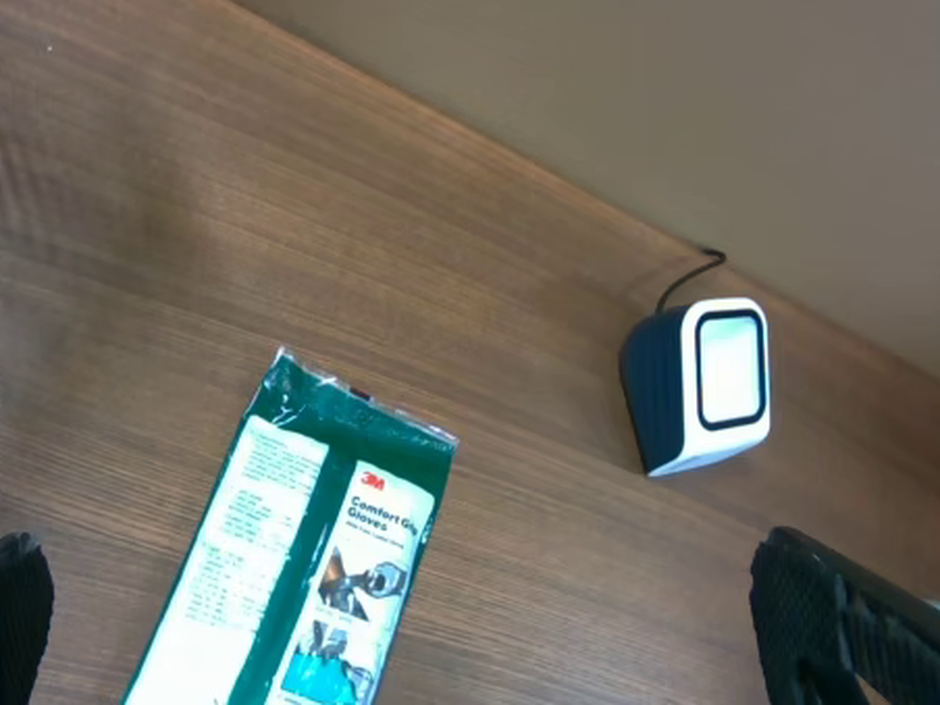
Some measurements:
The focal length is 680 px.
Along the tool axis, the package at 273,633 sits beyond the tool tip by 18.9 centimeters.
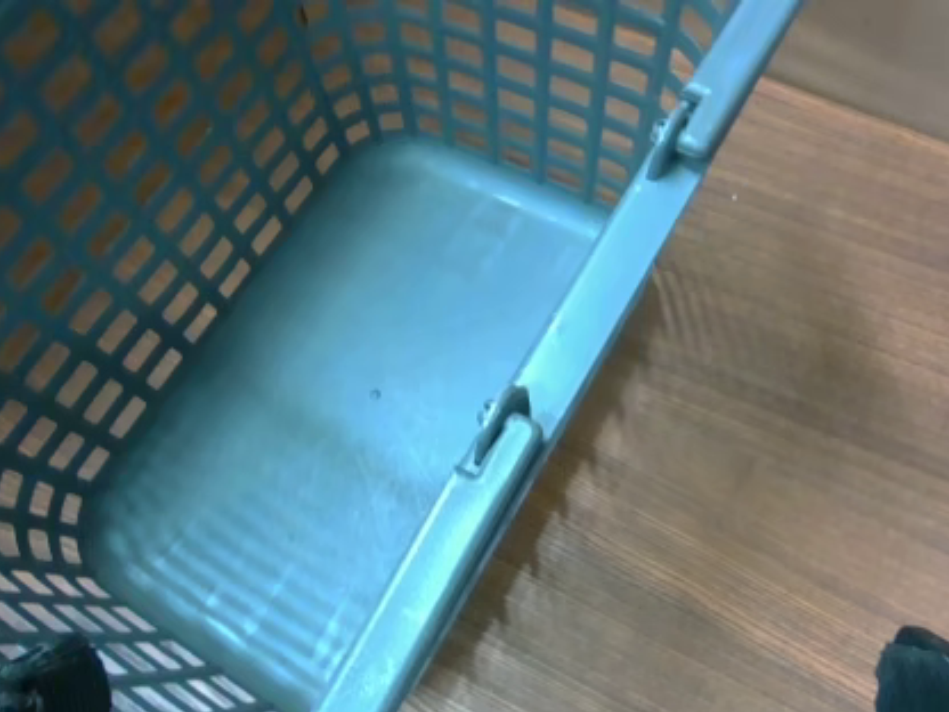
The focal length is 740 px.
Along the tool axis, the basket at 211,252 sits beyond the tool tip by 37.5 centimeters.
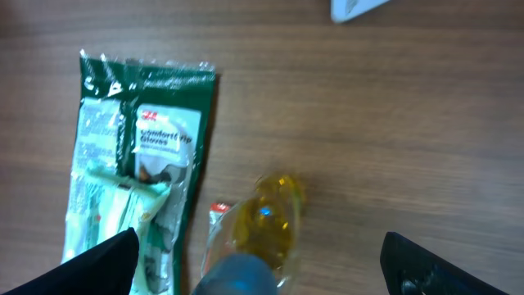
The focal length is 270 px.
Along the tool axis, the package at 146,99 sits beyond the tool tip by 17.3 centimeters.
